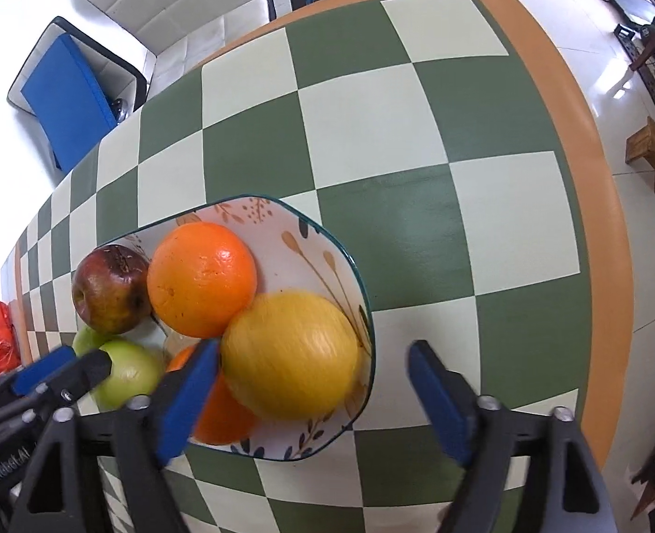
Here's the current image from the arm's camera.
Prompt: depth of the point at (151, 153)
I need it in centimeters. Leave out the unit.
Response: 20.4

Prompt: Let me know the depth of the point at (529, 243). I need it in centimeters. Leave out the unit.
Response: 13.3

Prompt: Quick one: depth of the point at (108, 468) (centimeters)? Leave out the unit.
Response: 24.9

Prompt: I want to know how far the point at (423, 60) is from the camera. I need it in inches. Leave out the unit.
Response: 5.7

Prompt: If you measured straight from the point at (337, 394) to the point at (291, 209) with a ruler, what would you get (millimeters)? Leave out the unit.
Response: 89

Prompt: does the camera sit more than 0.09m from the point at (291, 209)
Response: Yes.

